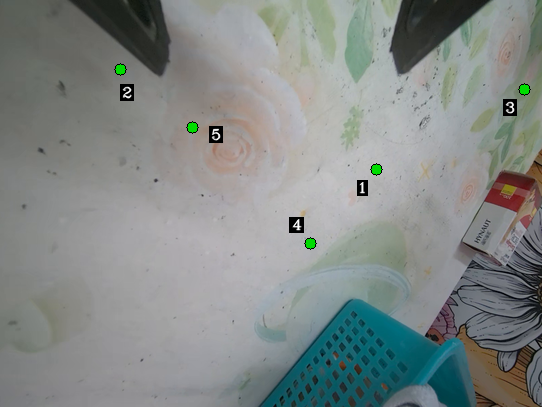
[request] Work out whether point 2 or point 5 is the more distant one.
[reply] point 5
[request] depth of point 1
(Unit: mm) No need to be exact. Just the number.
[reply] 229
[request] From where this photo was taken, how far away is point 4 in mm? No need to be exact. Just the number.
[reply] 224
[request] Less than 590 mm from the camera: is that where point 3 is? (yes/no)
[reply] yes
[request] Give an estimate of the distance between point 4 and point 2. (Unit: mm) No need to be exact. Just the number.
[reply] 187
